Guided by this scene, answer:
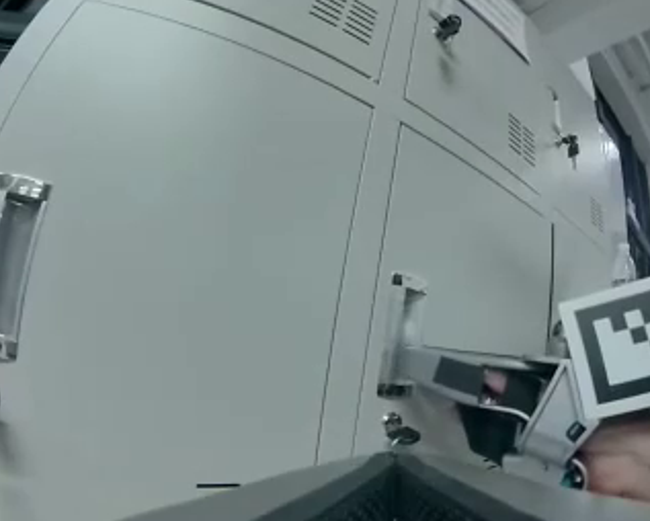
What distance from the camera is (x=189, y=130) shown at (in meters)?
0.209

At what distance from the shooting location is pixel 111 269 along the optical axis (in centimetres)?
17.9

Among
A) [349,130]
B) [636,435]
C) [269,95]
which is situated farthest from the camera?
[349,130]

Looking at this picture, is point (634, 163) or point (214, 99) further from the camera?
point (634, 163)

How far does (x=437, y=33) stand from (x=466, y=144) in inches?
6.14

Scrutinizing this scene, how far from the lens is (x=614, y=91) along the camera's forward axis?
2.835 meters

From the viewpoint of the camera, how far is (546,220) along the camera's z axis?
379mm

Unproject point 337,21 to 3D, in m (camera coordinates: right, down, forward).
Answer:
(0.003, -0.236, 0.274)

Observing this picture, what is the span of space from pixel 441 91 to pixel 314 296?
276mm

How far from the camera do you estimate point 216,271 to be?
0.203m

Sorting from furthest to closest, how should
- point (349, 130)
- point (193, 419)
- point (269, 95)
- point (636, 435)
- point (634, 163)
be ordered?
point (634, 163) → point (349, 130) → point (269, 95) → point (193, 419) → point (636, 435)

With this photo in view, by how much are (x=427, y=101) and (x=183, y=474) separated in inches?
15.45

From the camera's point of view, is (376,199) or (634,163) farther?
(634,163)

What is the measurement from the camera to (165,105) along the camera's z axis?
204 millimetres

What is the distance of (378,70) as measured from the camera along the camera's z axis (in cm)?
28.5

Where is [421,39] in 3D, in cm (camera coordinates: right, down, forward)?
(10.1, -26.5, 32.1)

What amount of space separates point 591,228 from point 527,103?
27.3cm

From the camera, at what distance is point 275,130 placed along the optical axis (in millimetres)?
234

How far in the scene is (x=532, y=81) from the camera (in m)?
0.432

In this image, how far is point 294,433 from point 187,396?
0.078m

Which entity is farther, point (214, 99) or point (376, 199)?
point (376, 199)

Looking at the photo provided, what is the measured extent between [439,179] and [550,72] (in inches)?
18.95

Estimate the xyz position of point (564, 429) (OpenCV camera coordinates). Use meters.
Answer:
(0.117, 0.084, 0.110)
